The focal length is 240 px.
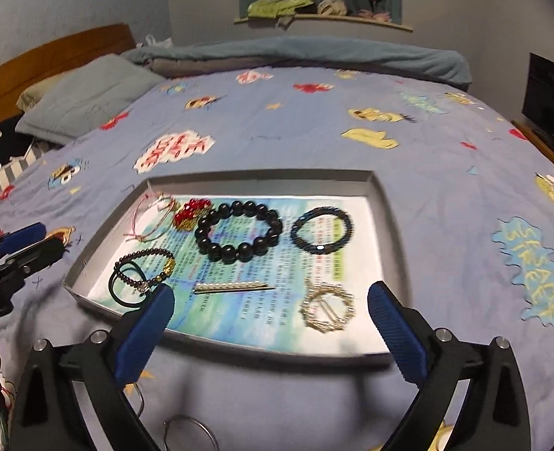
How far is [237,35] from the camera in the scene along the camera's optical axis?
1709 millimetres

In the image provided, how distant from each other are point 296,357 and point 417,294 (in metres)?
0.118

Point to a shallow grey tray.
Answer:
[271, 348]

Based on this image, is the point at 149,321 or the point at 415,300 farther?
the point at 415,300

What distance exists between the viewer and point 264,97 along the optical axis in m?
0.605

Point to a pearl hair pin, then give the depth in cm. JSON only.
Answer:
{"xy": [232, 286], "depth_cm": 19.4}

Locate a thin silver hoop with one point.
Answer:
(215,442)

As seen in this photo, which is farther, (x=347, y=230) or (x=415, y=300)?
(x=347, y=230)

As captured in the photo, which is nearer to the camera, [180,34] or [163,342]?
[163,342]

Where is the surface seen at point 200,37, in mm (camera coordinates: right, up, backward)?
(-724, 1818, -1720)

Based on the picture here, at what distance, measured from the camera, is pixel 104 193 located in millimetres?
334

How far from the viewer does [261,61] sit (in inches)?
36.64

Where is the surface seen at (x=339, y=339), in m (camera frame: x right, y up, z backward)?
(0.044, -0.080, -0.153)

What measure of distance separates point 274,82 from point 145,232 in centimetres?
70.5

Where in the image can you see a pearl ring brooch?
(326,329)

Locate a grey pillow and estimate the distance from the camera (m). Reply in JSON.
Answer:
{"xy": [91, 95], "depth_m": 0.641}

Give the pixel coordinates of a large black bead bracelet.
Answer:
(229,256)

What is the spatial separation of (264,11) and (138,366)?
234.5 cm

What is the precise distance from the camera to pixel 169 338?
0.532 ft

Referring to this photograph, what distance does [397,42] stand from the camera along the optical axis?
1500 millimetres

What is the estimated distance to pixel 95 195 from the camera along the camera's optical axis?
335 mm

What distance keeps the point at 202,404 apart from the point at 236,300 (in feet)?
0.294

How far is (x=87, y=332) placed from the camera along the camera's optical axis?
16.3 cm
